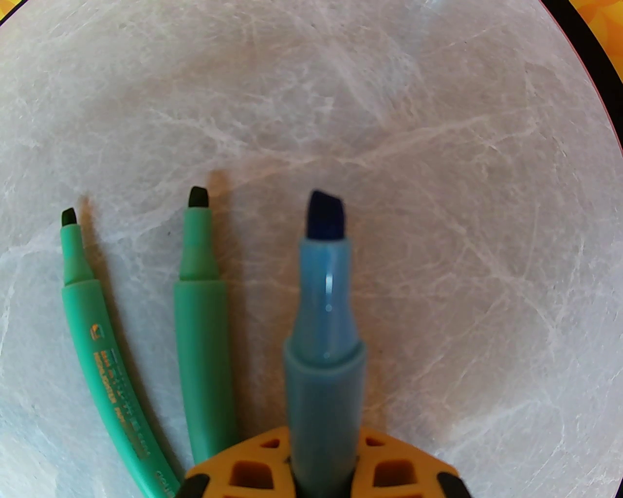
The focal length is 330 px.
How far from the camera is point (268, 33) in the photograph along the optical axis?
0.094 m

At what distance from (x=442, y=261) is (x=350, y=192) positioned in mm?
35

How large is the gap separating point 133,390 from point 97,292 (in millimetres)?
33

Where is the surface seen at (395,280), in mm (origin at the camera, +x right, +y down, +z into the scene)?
(24, 4, 95)

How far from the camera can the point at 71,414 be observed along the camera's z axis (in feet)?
0.289

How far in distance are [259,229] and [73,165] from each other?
0.078 metres

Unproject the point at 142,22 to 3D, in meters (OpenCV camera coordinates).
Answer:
(-0.074, -0.106, 0.091)

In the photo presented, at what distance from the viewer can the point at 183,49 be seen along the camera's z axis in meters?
0.092

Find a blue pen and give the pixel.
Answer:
(323, 317)

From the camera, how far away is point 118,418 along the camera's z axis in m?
0.077

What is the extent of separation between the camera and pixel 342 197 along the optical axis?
0.094 metres

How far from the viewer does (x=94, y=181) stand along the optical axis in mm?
90

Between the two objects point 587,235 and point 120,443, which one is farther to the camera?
point 587,235

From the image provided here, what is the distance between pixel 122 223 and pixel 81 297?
27mm

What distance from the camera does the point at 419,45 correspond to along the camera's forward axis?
0.097 m

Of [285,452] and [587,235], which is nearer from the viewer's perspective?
[285,452]

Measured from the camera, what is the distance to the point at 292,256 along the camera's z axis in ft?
0.306
